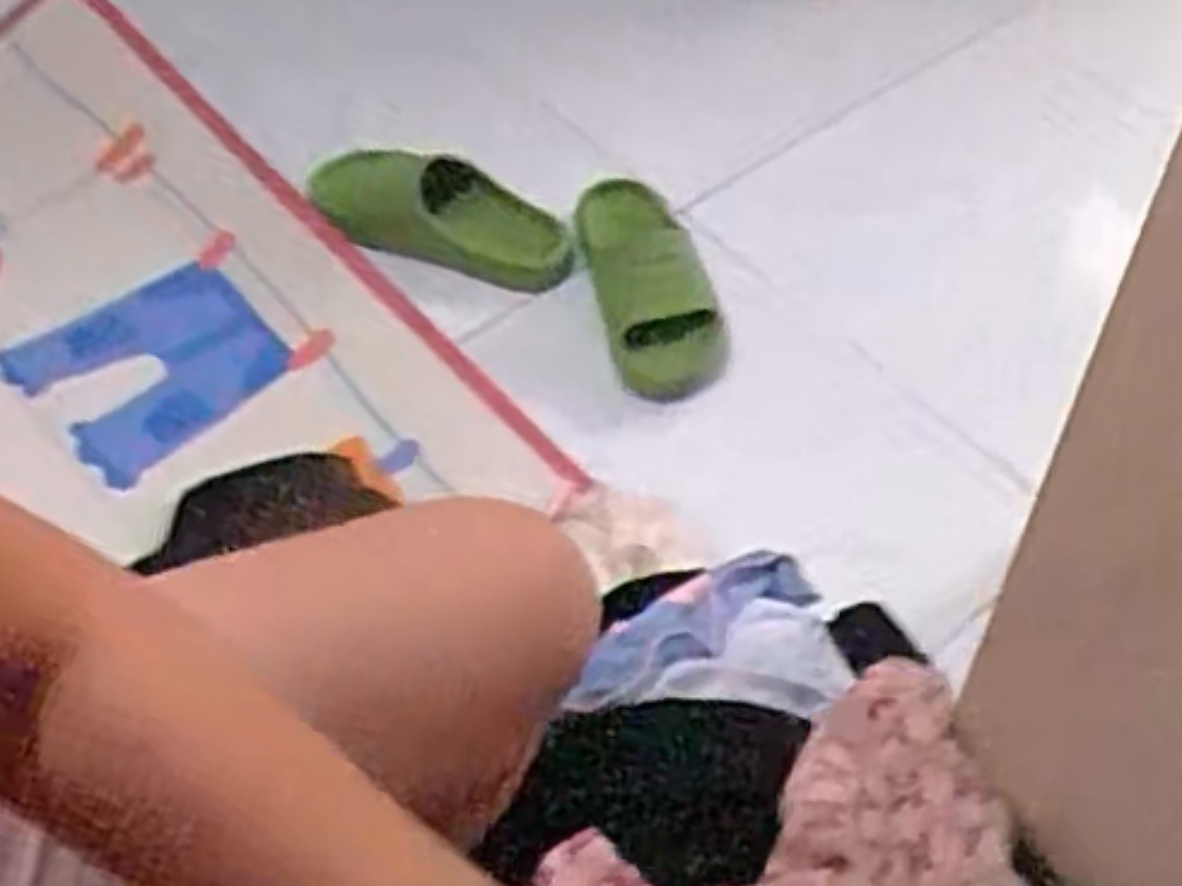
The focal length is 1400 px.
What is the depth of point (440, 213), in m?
1.254
